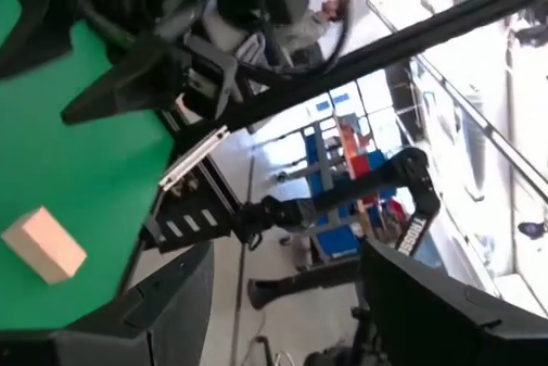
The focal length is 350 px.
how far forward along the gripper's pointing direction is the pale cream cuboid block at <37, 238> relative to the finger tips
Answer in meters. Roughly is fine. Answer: 0.16 meters or so.
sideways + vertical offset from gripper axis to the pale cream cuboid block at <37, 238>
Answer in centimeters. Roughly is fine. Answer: Go 19 centimeters left and 7 centimeters down.
